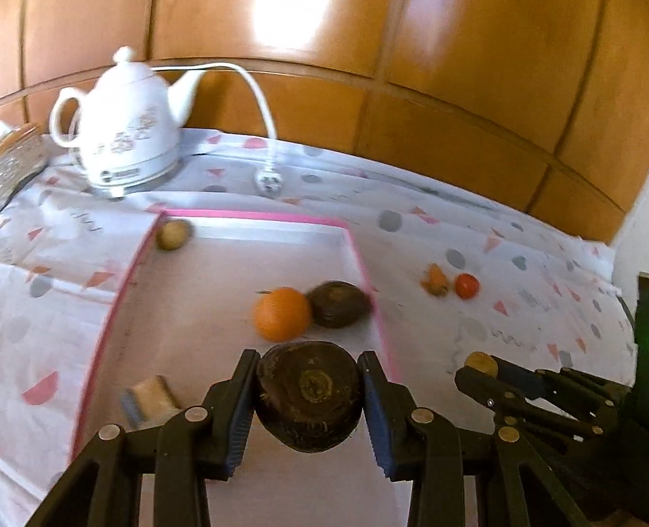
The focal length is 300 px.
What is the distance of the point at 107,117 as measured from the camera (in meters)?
0.253

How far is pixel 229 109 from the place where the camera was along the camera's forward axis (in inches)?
16.68

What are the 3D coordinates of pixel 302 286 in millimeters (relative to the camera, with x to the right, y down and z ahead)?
(-19, 20, 257)

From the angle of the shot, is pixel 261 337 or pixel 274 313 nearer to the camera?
pixel 274 313

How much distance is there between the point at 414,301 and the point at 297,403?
210 millimetres

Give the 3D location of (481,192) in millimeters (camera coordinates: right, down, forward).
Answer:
(303, -140, 507)

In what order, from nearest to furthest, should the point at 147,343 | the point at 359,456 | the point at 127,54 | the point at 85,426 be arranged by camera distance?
the point at 85,426, the point at 359,456, the point at 147,343, the point at 127,54

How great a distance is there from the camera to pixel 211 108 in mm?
418

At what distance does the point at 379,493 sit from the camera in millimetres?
138

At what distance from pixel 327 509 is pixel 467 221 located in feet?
1.454

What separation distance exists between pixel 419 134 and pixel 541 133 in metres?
0.258

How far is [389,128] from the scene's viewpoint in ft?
1.467

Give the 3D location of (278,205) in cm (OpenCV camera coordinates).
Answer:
(-4.9, -6.3, 31.6)

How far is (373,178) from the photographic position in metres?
0.478

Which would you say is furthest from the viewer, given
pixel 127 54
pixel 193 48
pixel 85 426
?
pixel 193 48

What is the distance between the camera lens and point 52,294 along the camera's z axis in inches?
7.34

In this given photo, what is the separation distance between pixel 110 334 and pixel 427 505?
19.8cm

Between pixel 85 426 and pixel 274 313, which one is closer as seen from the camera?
pixel 85 426

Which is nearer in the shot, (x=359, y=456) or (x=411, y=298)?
(x=359, y=456)

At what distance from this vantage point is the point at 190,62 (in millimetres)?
368

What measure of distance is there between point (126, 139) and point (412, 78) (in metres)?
0.415

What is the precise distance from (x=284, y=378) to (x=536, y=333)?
0.340m

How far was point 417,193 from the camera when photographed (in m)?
0.456
